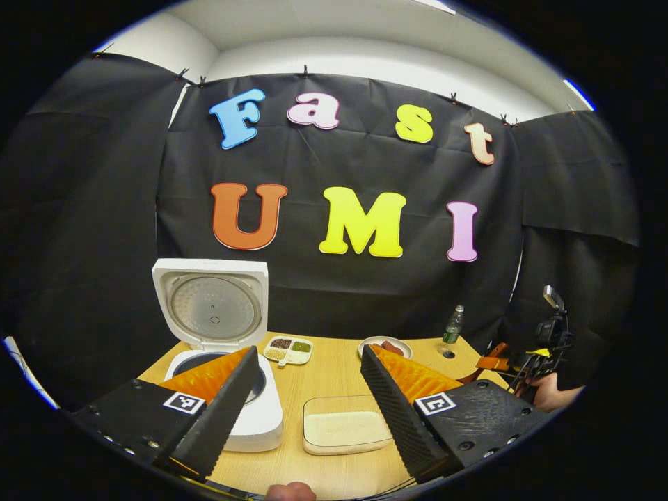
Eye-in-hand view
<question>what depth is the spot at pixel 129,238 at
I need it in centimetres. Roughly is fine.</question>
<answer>The camera is 58 centimetres from the spot at pixel 129,238.</answer>
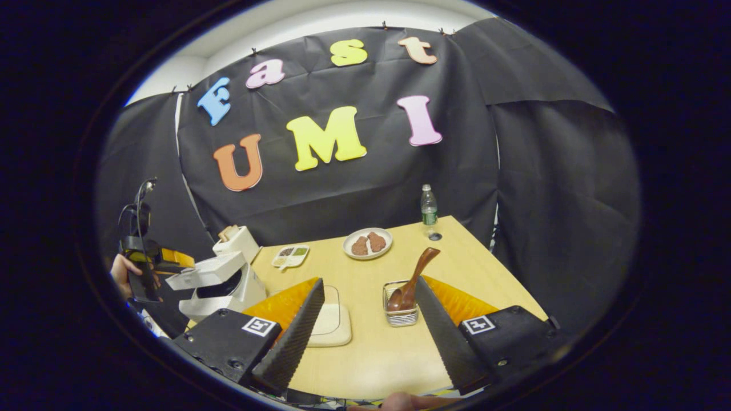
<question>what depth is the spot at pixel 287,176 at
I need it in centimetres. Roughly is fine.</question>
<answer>The camera is 85 centimetres from the spot at pixel 287,176.</answer>
